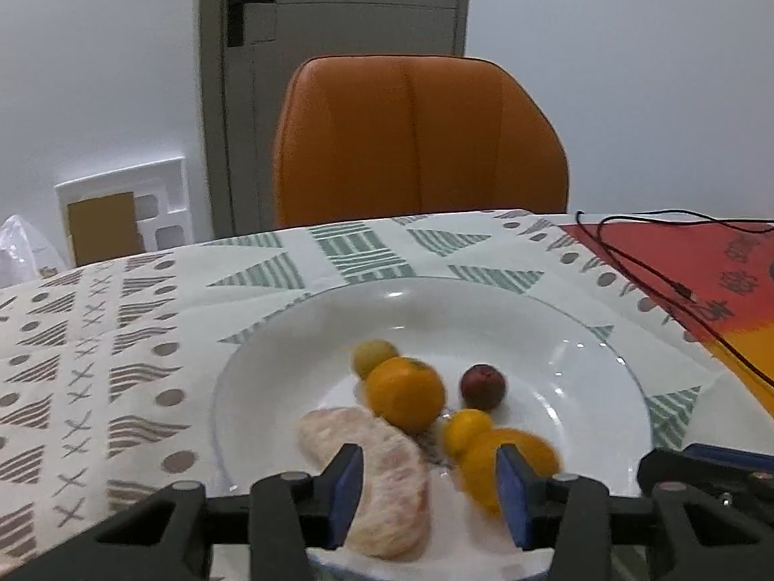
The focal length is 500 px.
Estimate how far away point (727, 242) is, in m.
0.550
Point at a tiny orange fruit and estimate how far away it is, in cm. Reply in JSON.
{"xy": [466, 431], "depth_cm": 22.5}
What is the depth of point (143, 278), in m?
0.367
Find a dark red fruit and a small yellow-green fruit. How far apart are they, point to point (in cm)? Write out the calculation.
Dark red fruit: pixel (483, 385), depth: about 25.8 cm
Small yellow-green fruit: pixel (373, 354), depth: about 26.3 cm
Difference in the image plane: about 6.1 cm
Depth difference = 26.3 - 25.8 = 0.5 cm
Straight-line distance = sqrt(difference in the image plane^2 + depth difference^2) = sqrt(6.1^2 + 0.5^2) = 6.1 cm
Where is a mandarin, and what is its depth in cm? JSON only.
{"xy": [404, 394], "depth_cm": 23.2}
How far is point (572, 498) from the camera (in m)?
0.092
